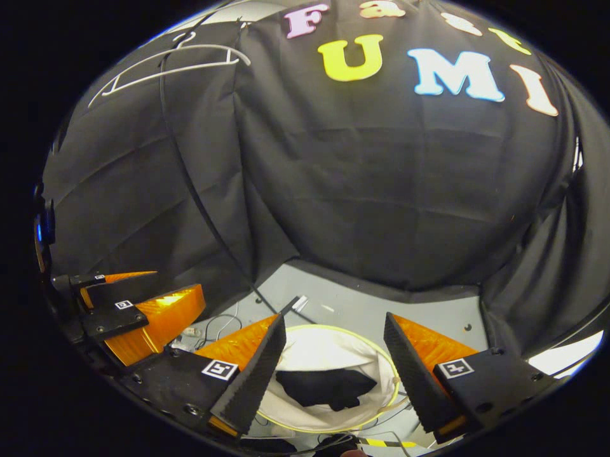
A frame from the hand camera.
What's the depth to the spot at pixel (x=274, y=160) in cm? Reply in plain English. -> The z-distance from the camera to the spot at pixel (x=274, y=160) is 92.5 centimetres.
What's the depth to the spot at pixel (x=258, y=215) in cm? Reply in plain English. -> The z-distance from the camera to the spot at pixel (x=258, y=215) is 105.5 centimetres.
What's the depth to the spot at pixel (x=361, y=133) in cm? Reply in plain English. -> The z-distance from the camera to the spot at pixel (x=361, y=133) is 69.5 centimetres.
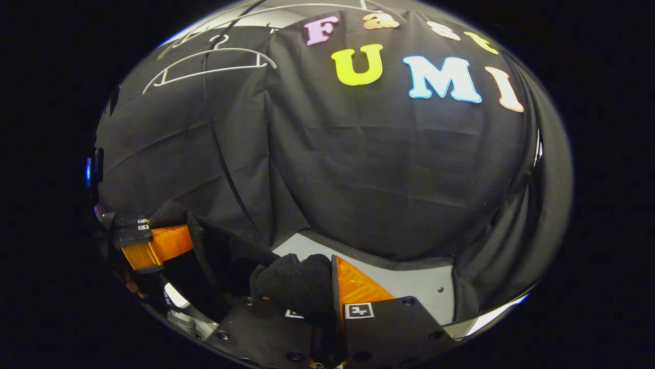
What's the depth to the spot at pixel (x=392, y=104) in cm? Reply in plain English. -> The z-distance from the camera to the spot at pixel (x=392, y=104) is 61.5 centimetres.
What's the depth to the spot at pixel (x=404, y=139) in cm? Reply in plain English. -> The z-distance from the camera to the spot at pixel (x=404, y=139) is 64.8 centimetres.
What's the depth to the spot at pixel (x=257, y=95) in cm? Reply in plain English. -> The z-distance from the camera to the spot at pixel (x=257, y=95) is 87.7 centimetres.
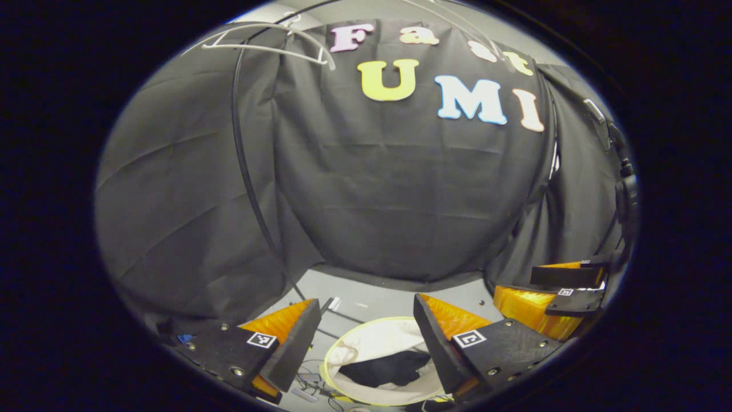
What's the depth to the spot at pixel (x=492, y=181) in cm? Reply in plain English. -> The z-distance from the camera to the spot at pixel (x=492, y=181) is 67.8 centimetres.
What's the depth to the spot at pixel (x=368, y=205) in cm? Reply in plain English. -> The z-distance from the camera to the spot at pixel (x=368, y=205) is 88.9 centimetres.
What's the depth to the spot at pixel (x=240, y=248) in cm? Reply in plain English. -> The z-distance from the camera to the spot at pixel (x=240, y=248) is 75.5 centimetres.
